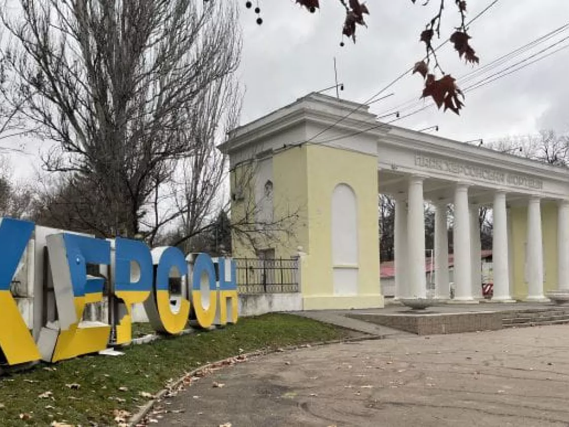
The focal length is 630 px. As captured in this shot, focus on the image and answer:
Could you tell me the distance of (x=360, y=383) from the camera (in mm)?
9293

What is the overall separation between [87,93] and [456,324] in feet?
39.4

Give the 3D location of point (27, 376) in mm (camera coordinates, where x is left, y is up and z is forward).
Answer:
(3065, -1951, 7569)

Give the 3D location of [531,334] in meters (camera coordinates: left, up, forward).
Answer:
(-6.86, -3.37, 17.44)

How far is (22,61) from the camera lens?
1560 cm

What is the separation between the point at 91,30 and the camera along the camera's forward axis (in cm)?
1564

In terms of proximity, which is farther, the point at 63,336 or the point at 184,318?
the point at 184,318

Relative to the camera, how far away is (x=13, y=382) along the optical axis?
7166 millimetres

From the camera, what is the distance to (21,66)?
15.6 meters

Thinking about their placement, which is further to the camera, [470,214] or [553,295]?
[470,214]

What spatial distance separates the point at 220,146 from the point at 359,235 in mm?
7140

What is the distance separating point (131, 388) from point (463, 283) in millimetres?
23016

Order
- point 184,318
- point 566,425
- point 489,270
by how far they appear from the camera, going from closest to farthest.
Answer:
1. point 566,425
2. point 184,318
3. point 489,270

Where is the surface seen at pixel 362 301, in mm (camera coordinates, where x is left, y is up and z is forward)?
(-2849, -3239, 23127)

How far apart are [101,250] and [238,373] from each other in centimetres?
303

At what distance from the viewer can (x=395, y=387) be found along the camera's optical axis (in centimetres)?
886

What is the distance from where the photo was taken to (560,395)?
8048 mm

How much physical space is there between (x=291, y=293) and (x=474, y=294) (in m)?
16.7

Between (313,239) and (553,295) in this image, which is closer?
(313,239)

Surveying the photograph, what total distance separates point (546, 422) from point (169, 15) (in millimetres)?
13570

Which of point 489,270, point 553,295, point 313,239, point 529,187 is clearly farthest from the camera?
point 489,270

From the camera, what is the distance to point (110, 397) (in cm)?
726

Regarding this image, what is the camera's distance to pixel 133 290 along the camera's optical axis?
10935mm
